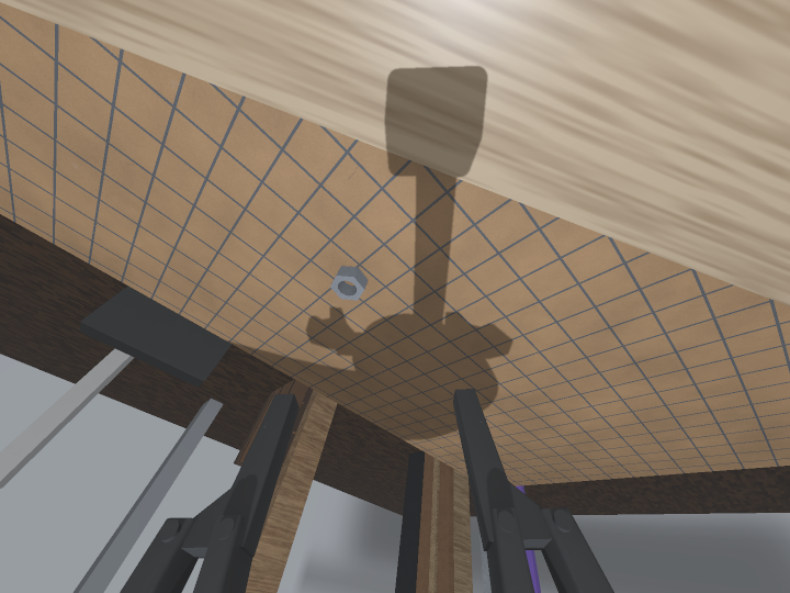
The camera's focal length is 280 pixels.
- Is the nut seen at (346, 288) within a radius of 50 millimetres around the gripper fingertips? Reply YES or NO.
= NO
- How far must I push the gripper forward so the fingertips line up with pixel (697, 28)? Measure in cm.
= 4.7
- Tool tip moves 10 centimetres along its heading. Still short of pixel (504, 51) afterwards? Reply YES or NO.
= NO
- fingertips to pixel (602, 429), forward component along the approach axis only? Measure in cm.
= 6.9
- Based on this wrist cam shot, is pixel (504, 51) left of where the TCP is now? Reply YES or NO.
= NO
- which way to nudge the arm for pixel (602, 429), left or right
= right
